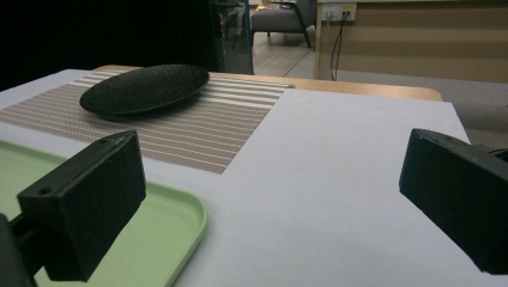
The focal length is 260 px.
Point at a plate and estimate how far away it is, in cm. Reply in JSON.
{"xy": [145, 89], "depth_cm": 46.1}
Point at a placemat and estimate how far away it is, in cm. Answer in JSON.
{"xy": [194, 134], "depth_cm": 33.7}
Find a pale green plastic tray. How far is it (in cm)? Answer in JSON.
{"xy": [145, 260], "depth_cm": 18.8}
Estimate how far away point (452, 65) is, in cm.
129.8
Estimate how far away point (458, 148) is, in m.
0.075
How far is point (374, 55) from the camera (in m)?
1.398
